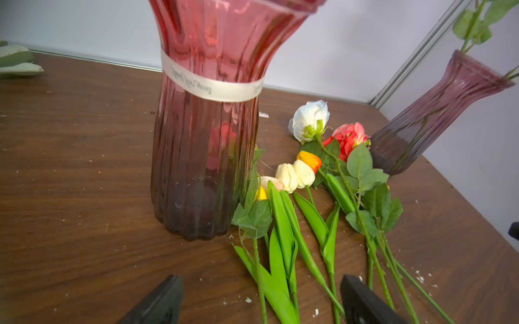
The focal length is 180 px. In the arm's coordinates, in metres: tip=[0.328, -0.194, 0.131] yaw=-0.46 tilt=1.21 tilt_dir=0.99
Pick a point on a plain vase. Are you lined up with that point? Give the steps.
Plain vase: at (469, 82)
Where the gripper would land if lowered vertically: (223, 309)
Error right in the image ≈ 0.322 m
Error up in the image ≈ 0.270 m
Image right, in the arm's axes = (cos(yaw), sin(yaw)) = (cos(-0.46), sin(-0.46)) = (0.896, -0.444)
Image up, in the arm's axes = (-sin(yaw), cos(yaw)) = (0.444, 0.896)
Move = error right × image right + error up × image up = 0.322 × (0.896, -0.444) + 0.270 × (0.444, 0.896) = (0.408, 0.099) m
Target = tip + move = (0.328, -0.194) + (0.408, 0.099) = (0.736, -0.095) m
Length of the move = √(0.408² + 0.099²) = 0.420 m
Lined up (within 0.02 m)? 0.420 ≥ 0.02, so no
